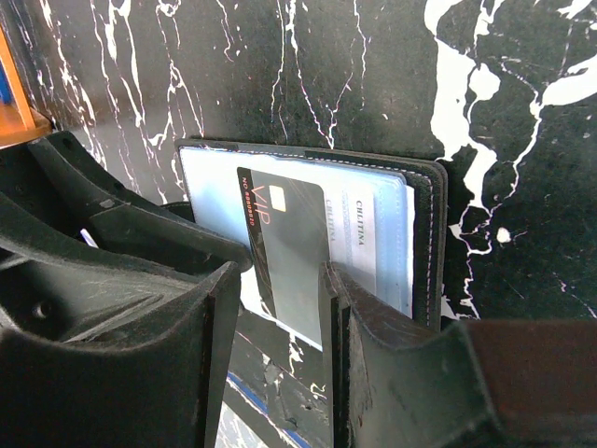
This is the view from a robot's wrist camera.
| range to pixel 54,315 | 152 mm |
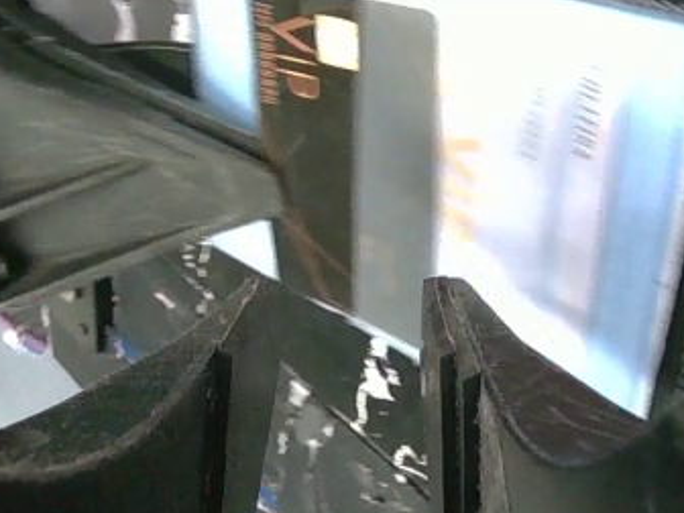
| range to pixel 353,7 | 167 mm |
